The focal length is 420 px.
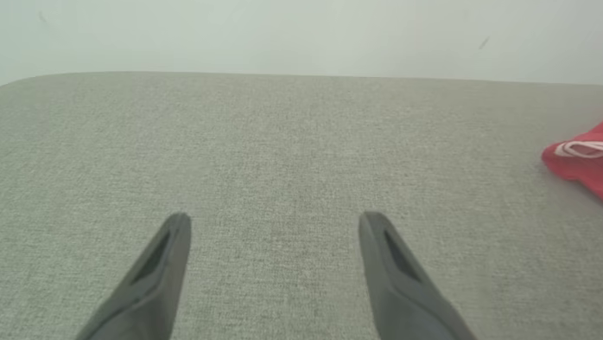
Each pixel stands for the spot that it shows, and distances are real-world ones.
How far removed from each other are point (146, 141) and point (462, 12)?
465mm

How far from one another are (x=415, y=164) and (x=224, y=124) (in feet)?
0.49

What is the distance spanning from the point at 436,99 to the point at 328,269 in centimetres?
23.7

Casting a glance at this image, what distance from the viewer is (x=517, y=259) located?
0.719 ft

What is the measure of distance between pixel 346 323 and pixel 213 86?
0.952 ft

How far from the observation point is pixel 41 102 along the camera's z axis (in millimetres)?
386

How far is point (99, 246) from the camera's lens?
0.22 meters

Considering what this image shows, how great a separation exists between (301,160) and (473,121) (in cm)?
15.3

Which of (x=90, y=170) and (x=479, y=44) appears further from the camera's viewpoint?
(x=479, y=44)

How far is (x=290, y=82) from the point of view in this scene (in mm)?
415

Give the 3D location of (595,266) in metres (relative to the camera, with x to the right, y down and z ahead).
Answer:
(0.151, 0.050, 0.216)

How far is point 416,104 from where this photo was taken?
1.232ft

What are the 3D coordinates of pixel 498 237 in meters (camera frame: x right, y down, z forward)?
(0.107, 0.037, 0.231)

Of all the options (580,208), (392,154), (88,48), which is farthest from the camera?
(88,48)

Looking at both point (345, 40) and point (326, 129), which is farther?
point (345, 40)

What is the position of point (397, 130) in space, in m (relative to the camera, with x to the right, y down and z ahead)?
(0.074, -0.029, 0.330)

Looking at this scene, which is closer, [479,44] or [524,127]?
[524,127]

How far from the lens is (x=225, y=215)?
24.0cm

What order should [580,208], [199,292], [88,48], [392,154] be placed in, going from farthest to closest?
[88,48] → [392,154] → [580,208] → [199,292]

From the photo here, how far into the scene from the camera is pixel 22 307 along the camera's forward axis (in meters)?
0.19

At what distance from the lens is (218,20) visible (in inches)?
22.88

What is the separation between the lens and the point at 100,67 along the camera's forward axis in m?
0.60

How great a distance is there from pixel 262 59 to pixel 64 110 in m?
0.30
